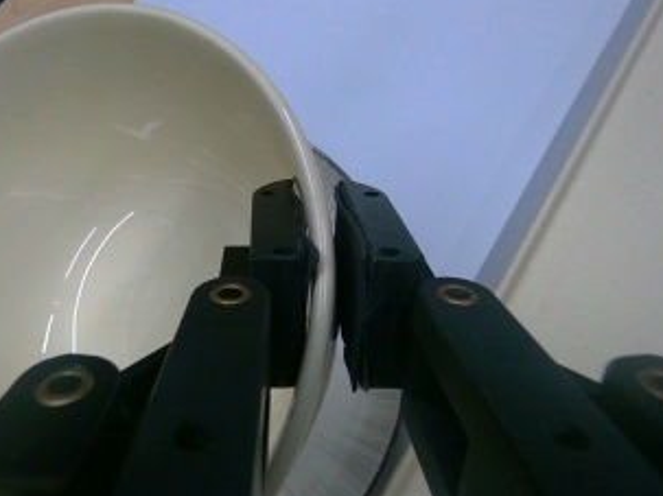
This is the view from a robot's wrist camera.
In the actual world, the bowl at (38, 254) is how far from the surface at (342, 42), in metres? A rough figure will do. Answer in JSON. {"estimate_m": 0.17}
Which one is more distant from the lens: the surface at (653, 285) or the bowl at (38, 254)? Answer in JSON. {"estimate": "surface at (653, 285)"}
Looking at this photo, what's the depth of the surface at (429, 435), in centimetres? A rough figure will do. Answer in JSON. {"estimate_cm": 8}
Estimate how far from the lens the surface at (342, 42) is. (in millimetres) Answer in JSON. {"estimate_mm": 238}
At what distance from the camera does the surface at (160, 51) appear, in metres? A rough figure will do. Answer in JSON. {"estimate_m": 0.12}
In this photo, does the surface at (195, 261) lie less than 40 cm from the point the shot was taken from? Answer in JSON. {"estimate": true}
